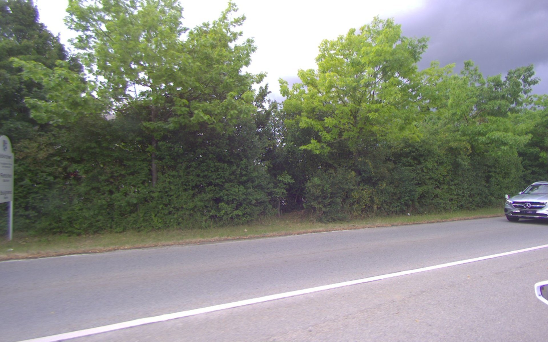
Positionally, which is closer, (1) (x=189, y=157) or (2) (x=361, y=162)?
(1) (x=189, y=157)

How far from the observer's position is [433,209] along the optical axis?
560 inches

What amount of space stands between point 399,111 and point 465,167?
879 cm

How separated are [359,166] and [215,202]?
6.70 m

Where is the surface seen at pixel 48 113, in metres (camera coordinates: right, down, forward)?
(-5.91, -1.48, 7.31)

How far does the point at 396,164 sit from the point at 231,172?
27.5 feet

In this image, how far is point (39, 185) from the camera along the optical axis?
820 cm

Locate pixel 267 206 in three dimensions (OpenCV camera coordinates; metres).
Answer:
(-0.35, 1.30, 11.24)

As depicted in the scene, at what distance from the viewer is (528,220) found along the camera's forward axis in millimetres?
10162

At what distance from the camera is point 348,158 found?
13.2 meters

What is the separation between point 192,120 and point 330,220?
549cm

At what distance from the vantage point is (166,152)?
348 inches

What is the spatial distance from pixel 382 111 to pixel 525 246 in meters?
5.97

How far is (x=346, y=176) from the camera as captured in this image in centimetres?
1172

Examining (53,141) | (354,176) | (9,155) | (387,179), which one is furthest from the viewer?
(387,179)

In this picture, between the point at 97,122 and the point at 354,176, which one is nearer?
the point at 97,122

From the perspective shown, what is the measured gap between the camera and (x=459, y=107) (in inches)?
611

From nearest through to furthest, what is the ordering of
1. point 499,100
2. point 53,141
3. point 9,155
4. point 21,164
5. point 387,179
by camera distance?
point 9,155 < point 21,164 < point 53,141 < point 387,179 < point 499,100

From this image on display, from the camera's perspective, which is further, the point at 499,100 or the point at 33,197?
the point at 499,100

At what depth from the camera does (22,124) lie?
7.87 m

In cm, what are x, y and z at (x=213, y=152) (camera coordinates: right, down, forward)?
(-227, -70, 1025)

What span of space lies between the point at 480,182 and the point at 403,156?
6.20 meters

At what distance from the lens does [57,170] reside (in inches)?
354
